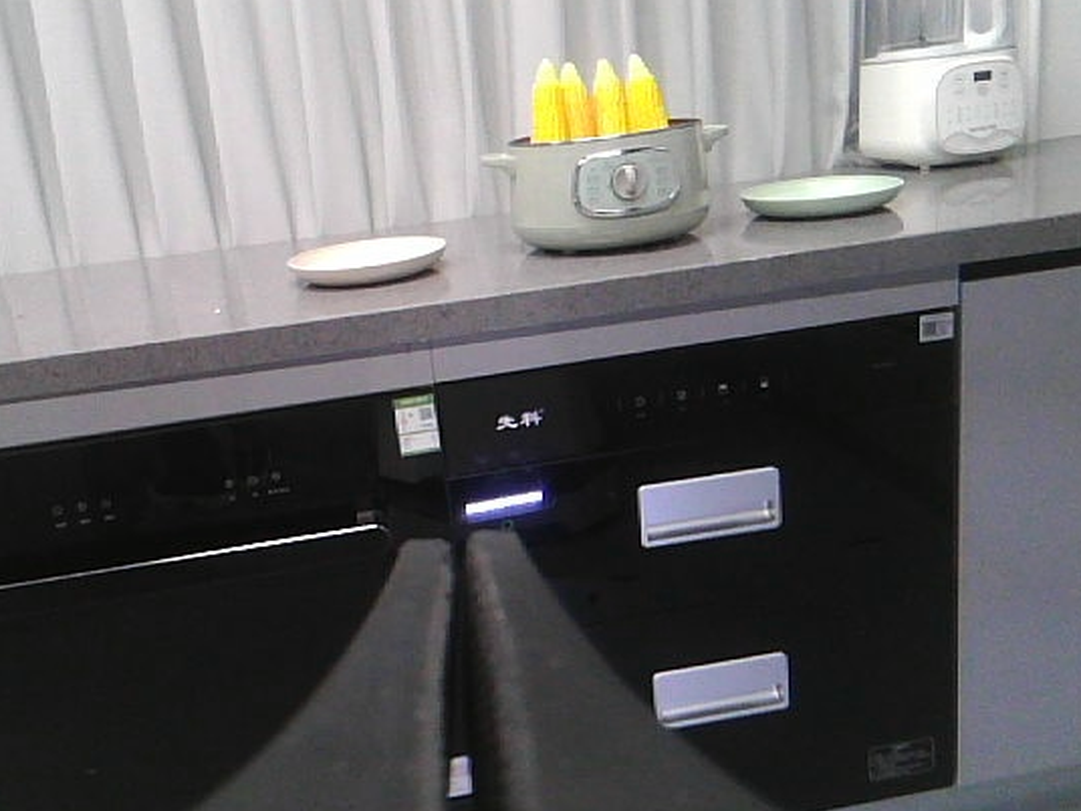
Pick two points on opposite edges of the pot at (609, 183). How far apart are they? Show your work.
Physical span ≈ 13.0 cm
Edges: (604, 138), (617, 246)
Span in pixels = √((617 - 604)² + (246 - 138)²) = 109 px
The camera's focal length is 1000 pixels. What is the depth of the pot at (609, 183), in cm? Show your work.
Distance = focal length · physical span / span in pixels = 1000 · 13.0 / 109 = 119.3 cm
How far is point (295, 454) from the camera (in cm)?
110.1
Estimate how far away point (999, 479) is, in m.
1.166
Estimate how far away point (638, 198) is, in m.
1.207
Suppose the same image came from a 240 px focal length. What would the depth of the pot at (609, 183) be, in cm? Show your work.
Distance = focal length · physical span / span in pixels = 240 · 13.0 / 109 = 28.6 cm
